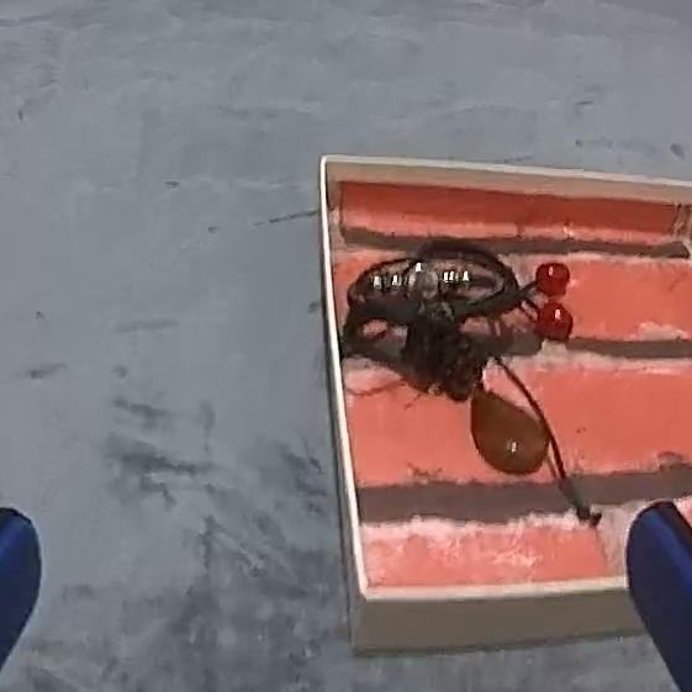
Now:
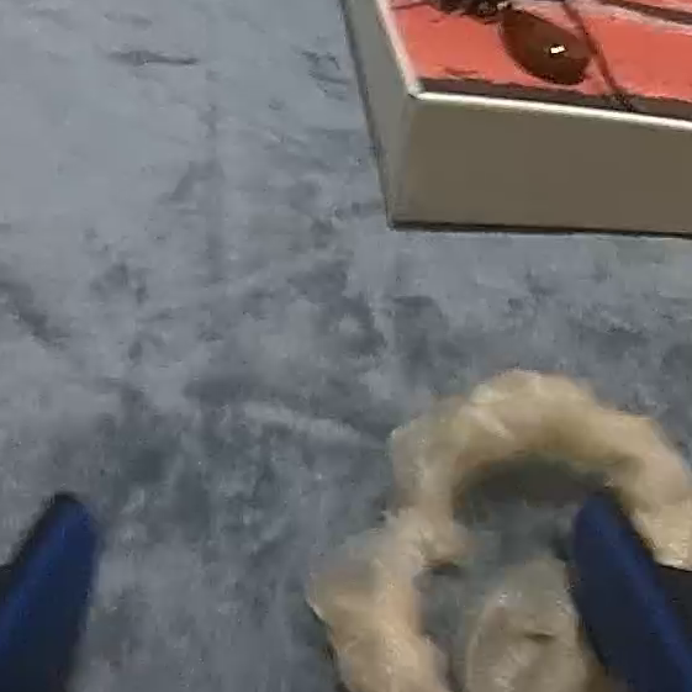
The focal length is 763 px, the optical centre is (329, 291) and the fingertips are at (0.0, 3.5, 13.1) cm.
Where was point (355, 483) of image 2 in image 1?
out of view
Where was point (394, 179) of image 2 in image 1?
[354, 626]
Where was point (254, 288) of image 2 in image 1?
out of view
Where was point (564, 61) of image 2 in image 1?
[521, 458]
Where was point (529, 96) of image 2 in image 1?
[482, 520]
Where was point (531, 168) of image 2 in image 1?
[465, 625]
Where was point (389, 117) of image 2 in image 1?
[351, 574]
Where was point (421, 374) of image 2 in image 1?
out of view
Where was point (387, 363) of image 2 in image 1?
out of view
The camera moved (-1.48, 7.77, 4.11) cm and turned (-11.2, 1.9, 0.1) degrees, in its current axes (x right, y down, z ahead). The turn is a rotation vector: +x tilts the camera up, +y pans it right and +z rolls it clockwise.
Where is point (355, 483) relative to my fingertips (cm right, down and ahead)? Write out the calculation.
Match in image 1: out of view, so can't triangulate
Depth ~ 13.1 cm
Right of the camera = (x - centre x) * depth / focal length = (355 - 329) * 13.1 / 763 = 0.4 cm
Down from the camera = (y - centre y) * depth / focal length = (483 - 291) * 13.1 / 763 = 3.3 cm
From the fingertips = (right, down, depth) - fingertips = (0.4, 3.3, 13.1) - (0.0, 3.5, 13.1) = (0.4, -0.2, 0.0) cm
Would closing now pinch that exact spot? yes
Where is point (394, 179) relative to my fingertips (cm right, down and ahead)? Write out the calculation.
Match in image 1: (354, 626)
Lens distortion: too large to triangulate
Depth ~ 16.8 cm
Right of the camera = (x - centre x) * depth / focal length = (394 - 329) * 16.8 / 763 = 1.4 cm
Down from the camera = (y - centre y) * depth / focal length = (179 - 291) * 16.8 / 763 = -2.5 cm
From the fingertips = (right, down, depth) - fingertips = (1.4, -2.5, 16.8) - (0.0, 3.5, 13.1) = (1.4, -6.0, 3.7) cm
Would closing now pinch that exact spot? no
